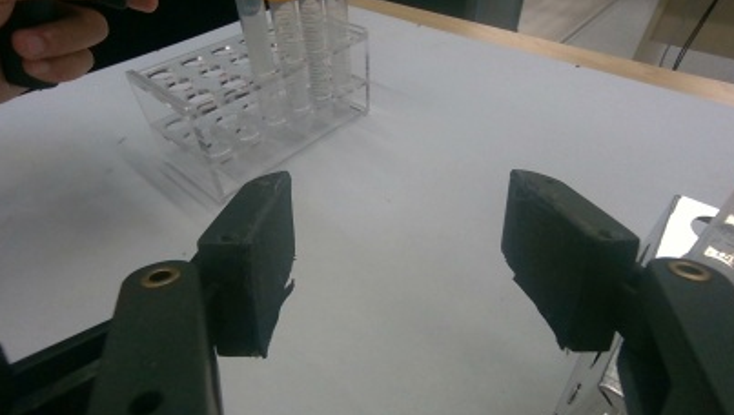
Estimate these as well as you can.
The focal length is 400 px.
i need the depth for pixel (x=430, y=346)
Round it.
Pixel (x=430, y=346) has a depth from the camera of 0.20 meters.
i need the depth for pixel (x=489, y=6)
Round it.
Pixel (x=489, y=6) has a depth from the camera of 1.63 meters.
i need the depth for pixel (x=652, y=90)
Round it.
Pixel (x=652, y=90) has a depth from the camera of 0.37 meters.
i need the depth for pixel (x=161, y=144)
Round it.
Pixel (x=161, y=144) has a depth from the camera of 0.33 meters.
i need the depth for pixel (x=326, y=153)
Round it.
Pixel (x=326, y=153) has a depth from the camera of 0.31 meters.
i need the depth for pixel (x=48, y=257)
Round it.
Pixel (x=48, y=257) has a depth from the camera of 0.24 meters.
